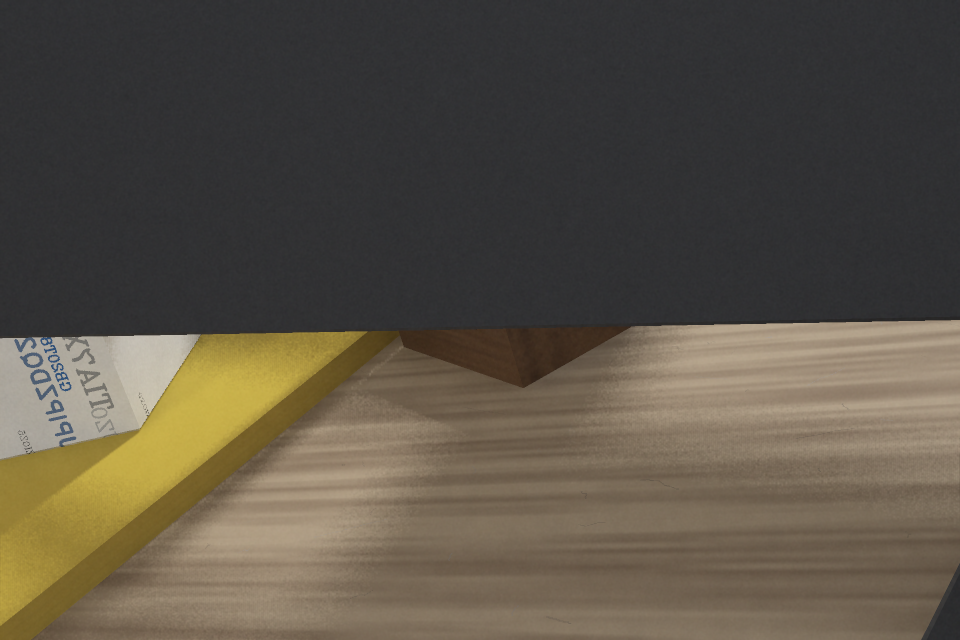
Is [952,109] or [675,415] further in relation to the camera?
[675,415]

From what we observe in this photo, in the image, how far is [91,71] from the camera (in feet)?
0.843

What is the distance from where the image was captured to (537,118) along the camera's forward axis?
0.215 m

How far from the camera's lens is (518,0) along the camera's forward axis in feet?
0.682

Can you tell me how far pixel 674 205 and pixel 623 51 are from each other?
0.022m

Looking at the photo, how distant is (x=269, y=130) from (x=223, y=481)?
0.183m

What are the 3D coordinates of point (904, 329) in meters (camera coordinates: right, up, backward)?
(0.102, -0.002, -0.377)

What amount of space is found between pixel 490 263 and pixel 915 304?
0.063m

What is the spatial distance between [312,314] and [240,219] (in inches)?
0.76

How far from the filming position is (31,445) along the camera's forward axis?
441mm

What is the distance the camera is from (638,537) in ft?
1.063

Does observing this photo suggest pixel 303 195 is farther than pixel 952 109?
Yes

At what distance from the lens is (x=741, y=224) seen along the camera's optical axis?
8.11 inches

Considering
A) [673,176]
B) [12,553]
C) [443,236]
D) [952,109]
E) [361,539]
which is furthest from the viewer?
[12,553]

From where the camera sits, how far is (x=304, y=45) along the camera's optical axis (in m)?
0.231

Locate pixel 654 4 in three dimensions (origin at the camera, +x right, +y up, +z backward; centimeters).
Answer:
(2.2, 4.0, -19.8)

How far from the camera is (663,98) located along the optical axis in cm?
20.3

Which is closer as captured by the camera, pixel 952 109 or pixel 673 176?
pixel 952 109

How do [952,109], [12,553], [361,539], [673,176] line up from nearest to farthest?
[952,109] < [673,176] < [361,539] < [12,553]

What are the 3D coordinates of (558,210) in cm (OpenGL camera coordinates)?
(1.1, 1.5, -22.1)

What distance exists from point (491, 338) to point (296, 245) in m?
0.164

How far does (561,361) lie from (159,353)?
12.4cm

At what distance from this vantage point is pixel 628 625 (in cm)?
29.6
